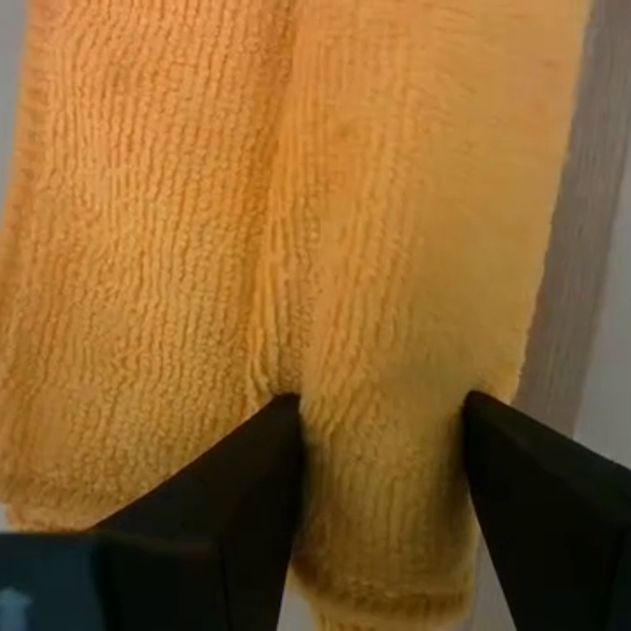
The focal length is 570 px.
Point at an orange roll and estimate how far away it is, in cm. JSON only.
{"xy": [377, 379], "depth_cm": 9.2}
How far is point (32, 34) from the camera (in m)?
0.103
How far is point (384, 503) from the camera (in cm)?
9.4
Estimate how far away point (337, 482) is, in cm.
9.4
